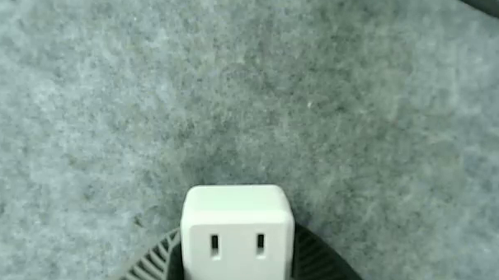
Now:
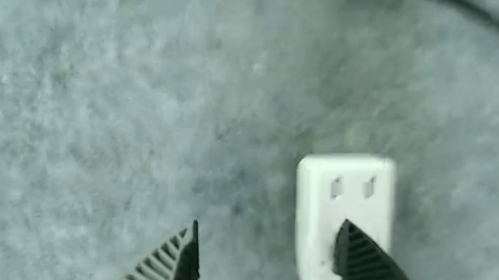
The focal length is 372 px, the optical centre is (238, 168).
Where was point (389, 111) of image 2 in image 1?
[331, 101]
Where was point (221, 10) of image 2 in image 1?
out of view
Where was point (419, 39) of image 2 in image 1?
[373, 9]
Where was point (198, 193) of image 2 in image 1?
[90, 200]
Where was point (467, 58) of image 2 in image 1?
[431, 36]
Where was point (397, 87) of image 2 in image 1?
[341, 71]
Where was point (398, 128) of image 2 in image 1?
[341, 123]
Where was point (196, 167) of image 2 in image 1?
[86, 168]
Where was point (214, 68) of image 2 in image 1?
[103, 39]
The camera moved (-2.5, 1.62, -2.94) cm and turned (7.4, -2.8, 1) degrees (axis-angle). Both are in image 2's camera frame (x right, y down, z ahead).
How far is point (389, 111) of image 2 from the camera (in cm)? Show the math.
Match in image 1: (331, 101)
Lens distortion: small
With the camera's turn undone = (331, 101) rotated by (-7.4, 2.8, -1) degrees = (348, 147)
Shift in x = 348 - 389 = -41 px
Pixels from centre = 348 - 238 = 110 px
Depth = (focal length × move right - pixels from centre × move ahead) / shift = (372 × (-2.5) - 110 × (-2.94)) / (-41) = (-930 - (-323.4)) / (-41) = -606.6 / (-41) = 14.8 cm
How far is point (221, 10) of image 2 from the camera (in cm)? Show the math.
Match in image 1: out of view, so can't triangulate
Estimated depth ≈ 14.4 cm
